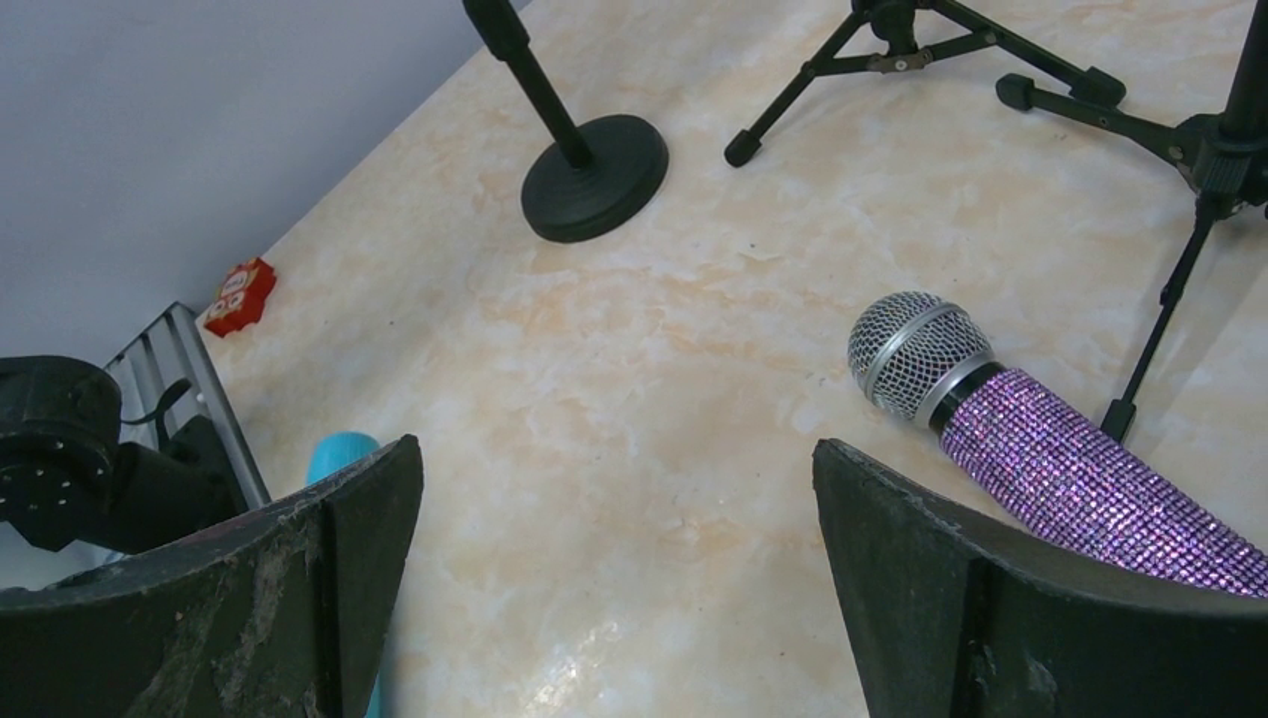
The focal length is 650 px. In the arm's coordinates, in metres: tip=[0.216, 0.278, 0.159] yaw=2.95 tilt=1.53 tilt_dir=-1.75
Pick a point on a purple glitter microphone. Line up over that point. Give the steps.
Purple glitter microphone: pixel (1084, 494)
Where the gripper would land: (772, 624)
Error right in the picture ≈ 0.112 m
Error up in the picture ≈ 0.015 m
Picture right, in the arm's axes = (cos(yaw), sin(yaw)) = (cos(2.95), sin(2.95)) = (-0.982, 0.190)
Picture up, in the arm's axes = (-sin(yaw), cos(yaw)) = (-0.190, -0.982)
Move = error right × picture right + error up × picture up = 0.112 × (-0.982, 0.190) + 0.015 × (-0.190, -0.982) = (-0.113, 0.007) m
Target = tip + move = (0.216, 0.278) + (-0.113, 0.007) = (0.103, 0.285) m
Length of the move = √((-0.113)² + 0.007²) = 0.113 m
Lined up to begin with (within 0.02 m)? 0.113 ≥ 0.02, so no
